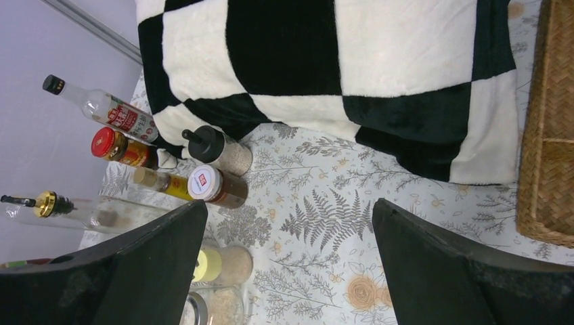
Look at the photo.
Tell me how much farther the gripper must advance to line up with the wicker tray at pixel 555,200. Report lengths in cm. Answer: 10.7
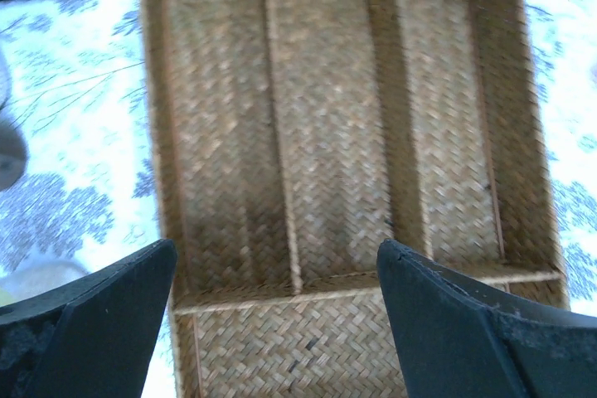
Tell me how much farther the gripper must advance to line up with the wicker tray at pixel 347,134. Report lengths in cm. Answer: 14.7
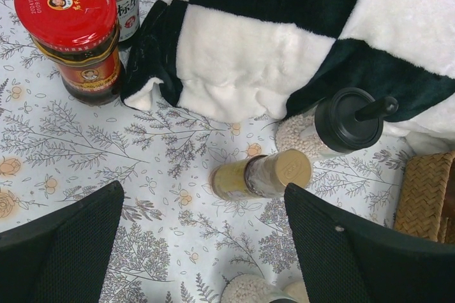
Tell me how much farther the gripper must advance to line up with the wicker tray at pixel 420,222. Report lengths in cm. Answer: 6.8
